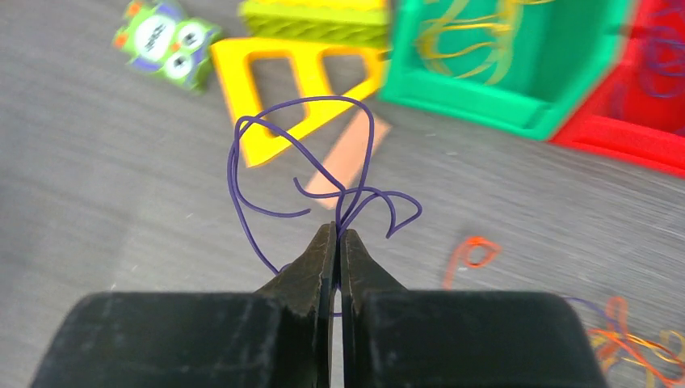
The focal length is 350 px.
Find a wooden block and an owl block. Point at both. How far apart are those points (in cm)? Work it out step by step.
Wooden block: at (343, 162), depth ≈ 26.1 cm
Owl block: at (165, 38), depth ≈ 25.4 cm
Gap across the image ≈ 15.9 cm
Depth gap = 26.1 − 25.4 = 0.7 cm
Total distance = √(gap across the image² + depth gap²) = √(15.9² + 0.7²) = 15.9 cm
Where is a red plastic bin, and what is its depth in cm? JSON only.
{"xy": [621, 125], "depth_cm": 22.5}
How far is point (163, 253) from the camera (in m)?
0.278
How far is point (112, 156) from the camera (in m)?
0.276
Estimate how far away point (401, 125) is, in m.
0.272
